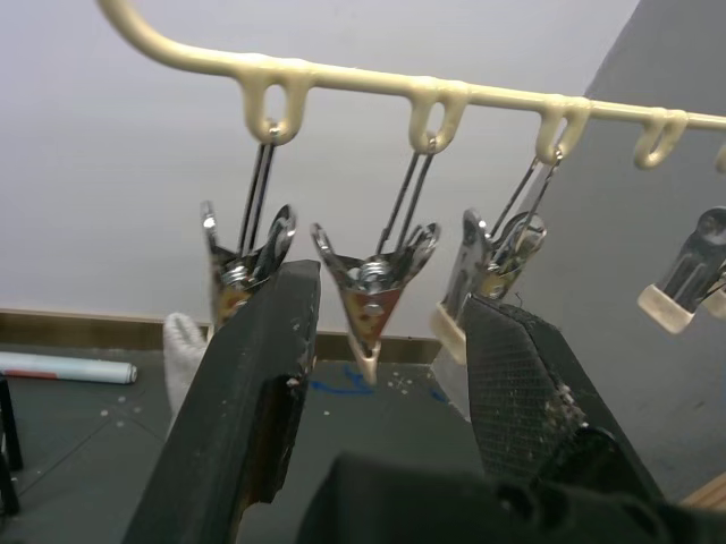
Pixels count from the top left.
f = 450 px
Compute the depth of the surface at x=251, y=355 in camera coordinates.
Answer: 6.6 centimetres
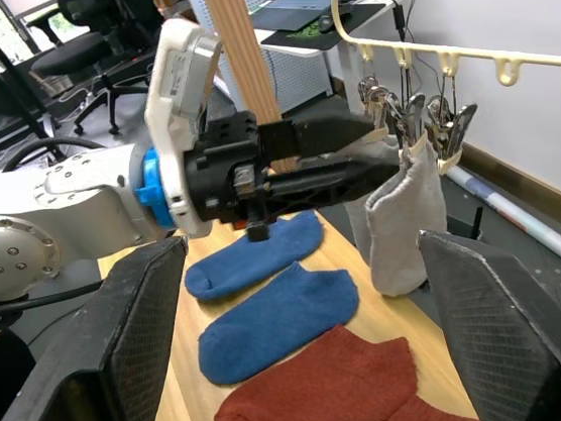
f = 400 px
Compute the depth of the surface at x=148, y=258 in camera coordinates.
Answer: 8.3 centimetres
